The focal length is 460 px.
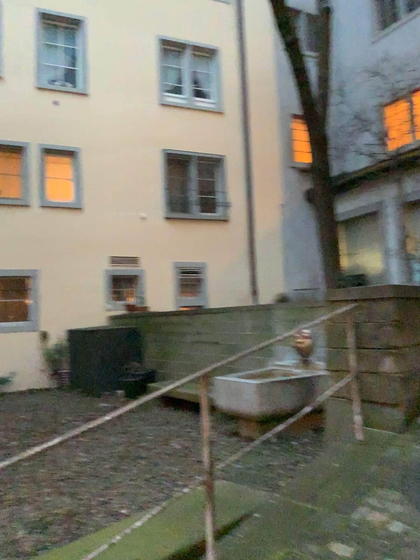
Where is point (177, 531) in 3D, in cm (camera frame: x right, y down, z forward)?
(-16, 131, 235)

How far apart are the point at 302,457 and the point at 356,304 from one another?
1554 millimetres

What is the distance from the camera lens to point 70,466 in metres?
4.23

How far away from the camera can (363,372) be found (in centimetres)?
297

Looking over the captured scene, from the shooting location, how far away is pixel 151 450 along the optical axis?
453cm

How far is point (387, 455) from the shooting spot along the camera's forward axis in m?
2.49

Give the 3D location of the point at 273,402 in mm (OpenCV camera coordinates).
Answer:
(631, 1261, 4551)

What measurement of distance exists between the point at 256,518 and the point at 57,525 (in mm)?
1672

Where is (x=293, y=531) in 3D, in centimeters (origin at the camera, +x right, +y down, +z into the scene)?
(36, 110, 198)

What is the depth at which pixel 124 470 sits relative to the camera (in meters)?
4.04

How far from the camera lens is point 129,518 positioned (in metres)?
2.69

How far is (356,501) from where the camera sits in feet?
6.94

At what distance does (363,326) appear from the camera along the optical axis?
3.01 meters

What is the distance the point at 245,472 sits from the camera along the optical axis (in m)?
3.52
